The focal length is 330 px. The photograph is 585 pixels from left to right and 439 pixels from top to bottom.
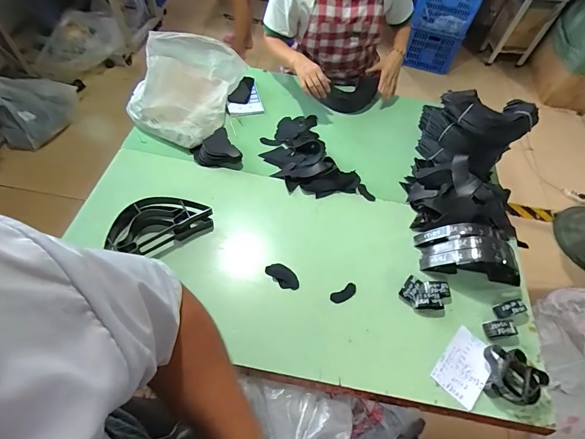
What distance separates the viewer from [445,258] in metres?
0.831

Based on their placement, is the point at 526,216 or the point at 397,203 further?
the point at 526,216

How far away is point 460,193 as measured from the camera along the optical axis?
0.920 m

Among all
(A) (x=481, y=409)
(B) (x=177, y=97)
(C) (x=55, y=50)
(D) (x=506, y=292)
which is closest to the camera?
(A) (x=481, y=409)

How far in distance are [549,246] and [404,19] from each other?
1476 millimetres

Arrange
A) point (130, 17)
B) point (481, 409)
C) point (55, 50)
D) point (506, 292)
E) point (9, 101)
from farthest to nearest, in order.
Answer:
point (130, 17), point (55, 50), point (9, 101), point (506, 292), point (481, 409)

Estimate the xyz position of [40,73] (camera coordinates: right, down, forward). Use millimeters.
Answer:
(-1324, -769, 1770)

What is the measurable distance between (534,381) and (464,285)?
24.5 centimetres

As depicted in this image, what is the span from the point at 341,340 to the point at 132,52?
1.858 m

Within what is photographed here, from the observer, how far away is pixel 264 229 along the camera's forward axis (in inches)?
35.30

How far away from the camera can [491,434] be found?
1.252 metres

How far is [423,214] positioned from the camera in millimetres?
948

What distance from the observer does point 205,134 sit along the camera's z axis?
3.289 ft

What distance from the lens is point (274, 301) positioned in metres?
0.805

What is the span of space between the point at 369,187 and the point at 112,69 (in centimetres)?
164.8

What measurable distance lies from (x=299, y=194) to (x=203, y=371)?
0.662 metres

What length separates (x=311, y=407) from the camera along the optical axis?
2.362 feet

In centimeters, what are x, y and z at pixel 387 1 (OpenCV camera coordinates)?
(32.0, -73.3, 111.4)

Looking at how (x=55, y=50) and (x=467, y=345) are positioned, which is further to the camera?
(x=55, y=50)

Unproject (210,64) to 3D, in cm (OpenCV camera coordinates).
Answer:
(-26.3, -49.7, 107.1)

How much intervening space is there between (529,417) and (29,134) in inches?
84.27

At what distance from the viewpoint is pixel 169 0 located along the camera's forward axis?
2061mm

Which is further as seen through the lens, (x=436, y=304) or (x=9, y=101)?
(x=9, y=101)
